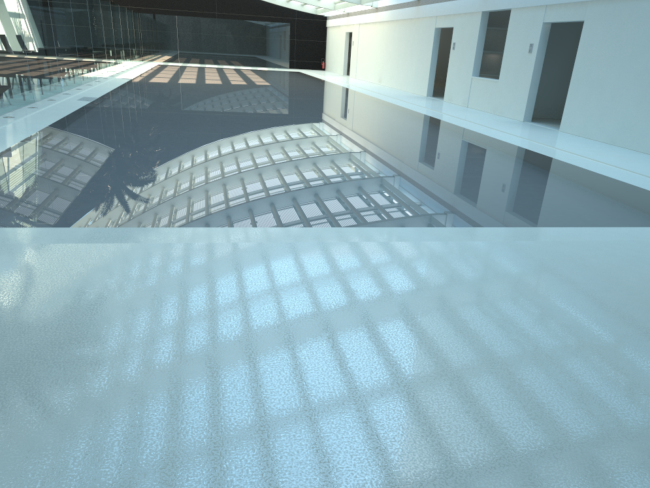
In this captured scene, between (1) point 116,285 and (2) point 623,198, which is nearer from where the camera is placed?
(1) point 116,285

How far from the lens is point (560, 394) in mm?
2731

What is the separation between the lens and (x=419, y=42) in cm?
2350

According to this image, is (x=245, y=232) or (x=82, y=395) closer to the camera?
(x=82, y=395)

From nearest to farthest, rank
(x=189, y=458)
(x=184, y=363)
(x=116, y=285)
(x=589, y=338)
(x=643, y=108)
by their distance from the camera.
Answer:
(x=189, y=458)
(x=184, y=363)
(x=589, y=338)
(x=116, y=285)
(x=643, y=108)

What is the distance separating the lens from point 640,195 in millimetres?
7687

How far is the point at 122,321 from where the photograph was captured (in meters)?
3.25

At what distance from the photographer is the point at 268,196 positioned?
257 inches

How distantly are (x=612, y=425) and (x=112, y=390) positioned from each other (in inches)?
90.5

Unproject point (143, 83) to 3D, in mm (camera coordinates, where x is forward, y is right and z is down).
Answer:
(21684, -6470, -5604)

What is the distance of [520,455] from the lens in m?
2.25

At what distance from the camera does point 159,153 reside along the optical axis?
8.64 metres

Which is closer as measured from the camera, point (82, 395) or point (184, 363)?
point (82, 395)

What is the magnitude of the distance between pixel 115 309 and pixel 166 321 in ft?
1.19

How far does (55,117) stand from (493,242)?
9710 millimetres

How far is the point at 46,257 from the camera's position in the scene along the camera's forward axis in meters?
4.18

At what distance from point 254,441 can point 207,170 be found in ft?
19.1

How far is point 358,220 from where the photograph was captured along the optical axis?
5775mm

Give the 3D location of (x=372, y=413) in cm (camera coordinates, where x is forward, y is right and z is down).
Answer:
(249, 22, 76)

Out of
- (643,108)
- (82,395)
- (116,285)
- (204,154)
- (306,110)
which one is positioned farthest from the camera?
(306,110)

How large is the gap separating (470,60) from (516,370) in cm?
1760

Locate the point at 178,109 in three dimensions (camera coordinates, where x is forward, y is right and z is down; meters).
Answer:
(14.32, -3.48, -3.12)

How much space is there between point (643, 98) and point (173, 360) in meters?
11.4
